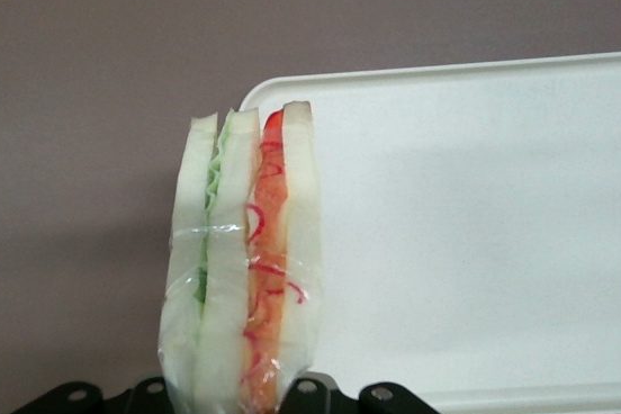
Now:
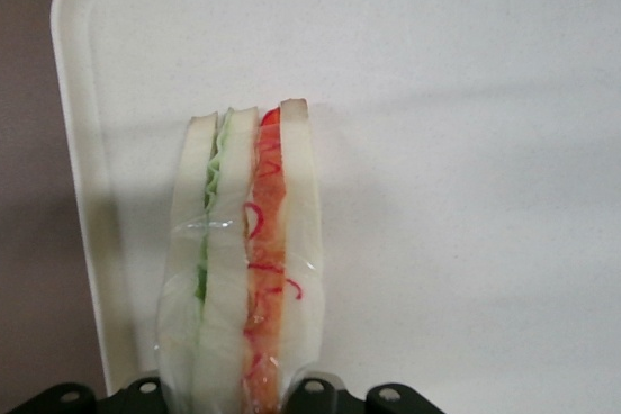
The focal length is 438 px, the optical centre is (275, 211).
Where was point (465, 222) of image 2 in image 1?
[471, 240]
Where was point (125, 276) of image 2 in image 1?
hidden
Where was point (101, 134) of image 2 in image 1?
hidden
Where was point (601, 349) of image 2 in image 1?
[554, 320]
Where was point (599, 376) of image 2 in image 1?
[553, 337]
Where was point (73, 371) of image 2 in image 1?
hidden
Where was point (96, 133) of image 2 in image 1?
hidden
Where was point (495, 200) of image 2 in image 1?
[489, 227]
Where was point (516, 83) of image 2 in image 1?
[501, 160]
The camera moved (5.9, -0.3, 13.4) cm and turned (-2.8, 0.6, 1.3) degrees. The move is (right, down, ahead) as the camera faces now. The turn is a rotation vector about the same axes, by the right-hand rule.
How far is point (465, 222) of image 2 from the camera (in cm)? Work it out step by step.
Same point in image 1: (471, 240)
Lens distortion: small
With the camera's turn undone = (471, 240) rotated by (2.8, -0.6, -1.3) degrees = (466, 214)
Shift in y = 214 - 222 = -8 px, too small to triangulate
Depth: about 19.5 cm
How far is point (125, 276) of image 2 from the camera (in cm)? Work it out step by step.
Same point in image 1: hidden, so can't triangulate
Depth: about 19.9 cm
